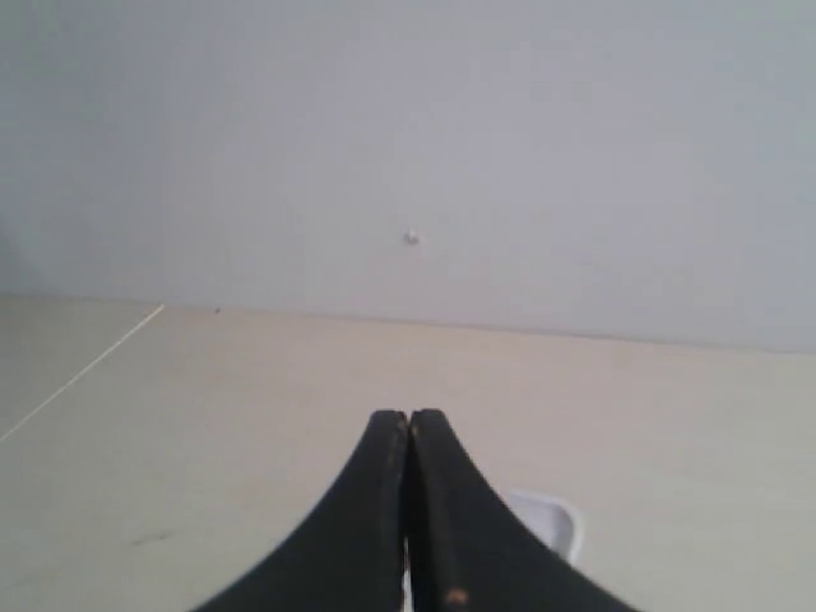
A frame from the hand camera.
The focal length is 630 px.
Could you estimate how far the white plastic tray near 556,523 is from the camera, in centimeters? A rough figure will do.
50
